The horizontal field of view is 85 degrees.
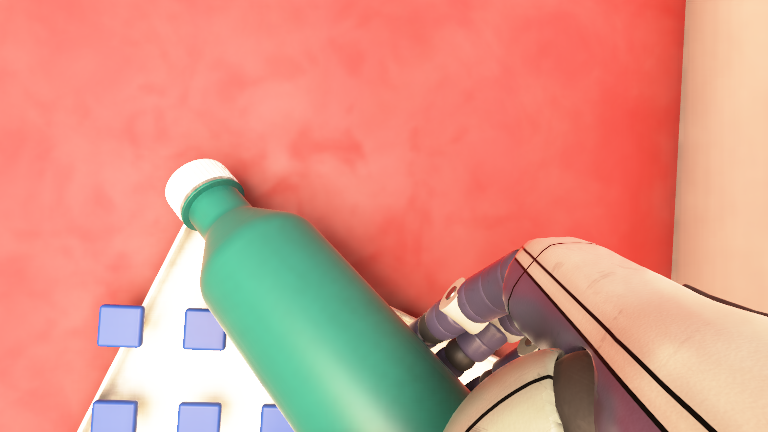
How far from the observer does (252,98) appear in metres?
0.249

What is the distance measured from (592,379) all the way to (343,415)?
0.305ft

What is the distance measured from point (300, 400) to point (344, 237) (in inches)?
4.58

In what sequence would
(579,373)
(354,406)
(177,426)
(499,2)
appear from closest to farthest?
(579,373), (354,406), (177,426), (499,2)

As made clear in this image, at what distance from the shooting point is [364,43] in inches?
10.03

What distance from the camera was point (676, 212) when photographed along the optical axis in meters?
0.270

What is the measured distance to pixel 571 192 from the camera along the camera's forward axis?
0.265 metres

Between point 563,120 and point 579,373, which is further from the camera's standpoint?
point 563,120

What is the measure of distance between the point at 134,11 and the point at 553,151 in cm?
26.2

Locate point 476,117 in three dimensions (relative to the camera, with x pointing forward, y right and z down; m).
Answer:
(0.260, 0.057, -0.061)

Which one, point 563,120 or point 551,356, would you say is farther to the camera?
point 563,120

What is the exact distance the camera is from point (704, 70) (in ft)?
0.838

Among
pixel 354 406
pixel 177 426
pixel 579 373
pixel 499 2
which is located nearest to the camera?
pixel 579 373

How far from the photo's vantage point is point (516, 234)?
0.262m

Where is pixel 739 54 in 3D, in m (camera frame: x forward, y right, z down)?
(0.233, 0.195, -0.089)

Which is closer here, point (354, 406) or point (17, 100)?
point (354, 406)

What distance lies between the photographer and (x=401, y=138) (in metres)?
0.256

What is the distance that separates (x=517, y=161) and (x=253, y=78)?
16.7 centimetres

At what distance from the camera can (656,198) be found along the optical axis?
0.270 m

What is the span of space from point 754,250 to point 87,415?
0.359 metres

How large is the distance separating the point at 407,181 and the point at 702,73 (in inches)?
7.50

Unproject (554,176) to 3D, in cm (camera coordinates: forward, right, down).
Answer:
(26.5, 10.7, -2.5)

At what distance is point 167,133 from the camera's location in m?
0.244
